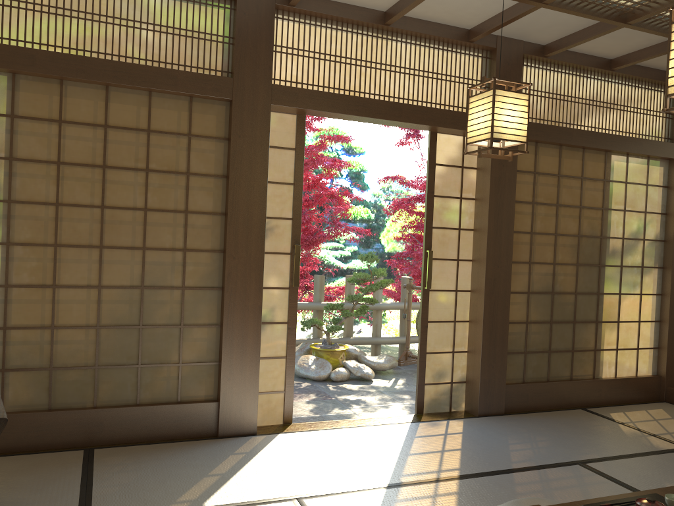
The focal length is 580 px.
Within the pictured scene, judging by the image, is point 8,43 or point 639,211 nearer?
point 8,43

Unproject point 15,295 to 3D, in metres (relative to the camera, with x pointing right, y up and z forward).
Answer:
(-1.91, -0.25, 3.47)

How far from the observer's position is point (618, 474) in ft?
11.5

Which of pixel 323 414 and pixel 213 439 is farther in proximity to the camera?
pixel 323 414

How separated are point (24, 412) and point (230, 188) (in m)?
1.84

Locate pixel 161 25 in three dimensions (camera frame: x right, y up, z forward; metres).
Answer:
(-1.12, 1.45, 3.72)

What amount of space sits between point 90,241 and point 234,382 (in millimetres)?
1286

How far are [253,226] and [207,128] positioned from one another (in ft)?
2.35

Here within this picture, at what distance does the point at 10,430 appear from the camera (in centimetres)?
344

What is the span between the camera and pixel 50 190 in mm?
3519

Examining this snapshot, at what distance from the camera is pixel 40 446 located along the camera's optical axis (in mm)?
3504

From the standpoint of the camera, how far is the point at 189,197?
12.5 ft

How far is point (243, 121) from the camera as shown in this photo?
3.84m

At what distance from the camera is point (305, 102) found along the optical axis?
400 centimetres

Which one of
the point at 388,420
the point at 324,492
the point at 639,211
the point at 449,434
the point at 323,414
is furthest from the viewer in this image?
the point at 639,211

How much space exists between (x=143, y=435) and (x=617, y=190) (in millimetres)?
4364

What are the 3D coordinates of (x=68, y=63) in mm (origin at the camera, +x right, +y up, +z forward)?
(-1586, 1119, 3453)

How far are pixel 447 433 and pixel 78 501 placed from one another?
243 cm

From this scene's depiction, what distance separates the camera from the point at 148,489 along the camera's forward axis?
119 inches

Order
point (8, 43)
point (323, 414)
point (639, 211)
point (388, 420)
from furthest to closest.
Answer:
point (639, 211)
point (323, 414)
point (388, 420)
point (8, 43)

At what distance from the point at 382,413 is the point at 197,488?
2192 mm

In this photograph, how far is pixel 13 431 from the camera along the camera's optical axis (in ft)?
11.3

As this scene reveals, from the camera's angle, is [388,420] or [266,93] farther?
[388,420]
